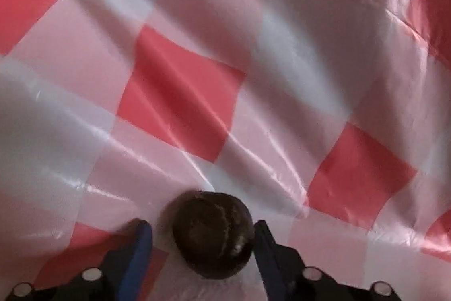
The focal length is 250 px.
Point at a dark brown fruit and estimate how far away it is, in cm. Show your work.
Pixel: (212, 227)
Opposite edges: (211, 278), (214, 192)
Apparent size = sqrt((214 - 211)^2 + (278 - 192)^2) = 86 px
Real size: about 4.0 cm
Distance from the camera = focal length * real size / apparent size = 250 * 4.0 / 86 = 11.6 cm
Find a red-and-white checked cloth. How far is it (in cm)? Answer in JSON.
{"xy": [89, 61], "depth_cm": 9.8}
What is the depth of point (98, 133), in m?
0.101
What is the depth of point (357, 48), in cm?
8.3
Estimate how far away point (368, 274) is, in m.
0.117
